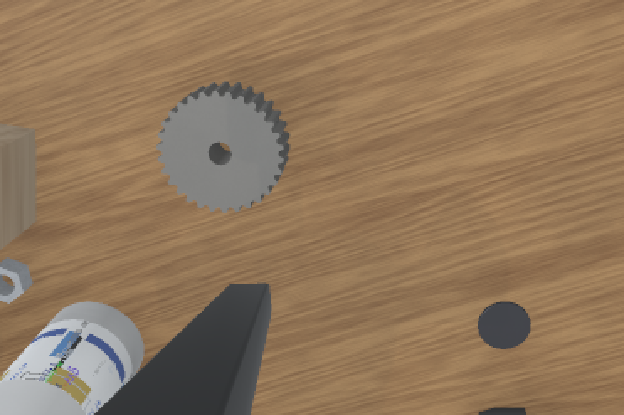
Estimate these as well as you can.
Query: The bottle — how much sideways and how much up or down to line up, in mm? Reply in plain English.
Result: The move is 133 mm left and 105 mm down.
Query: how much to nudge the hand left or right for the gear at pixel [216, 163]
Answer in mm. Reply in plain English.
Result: Estimate: 75 mm left.
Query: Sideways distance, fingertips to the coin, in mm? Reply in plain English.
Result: It comes to 44 mm right.
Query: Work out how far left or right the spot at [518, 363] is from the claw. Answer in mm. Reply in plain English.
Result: Probably 52 mm right.
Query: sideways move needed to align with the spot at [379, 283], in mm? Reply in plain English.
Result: 11 mm left, roughly.
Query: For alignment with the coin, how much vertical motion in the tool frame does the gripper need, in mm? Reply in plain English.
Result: I'd say 108 mm down.
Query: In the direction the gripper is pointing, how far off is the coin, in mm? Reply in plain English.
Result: Roughly 154 mm.
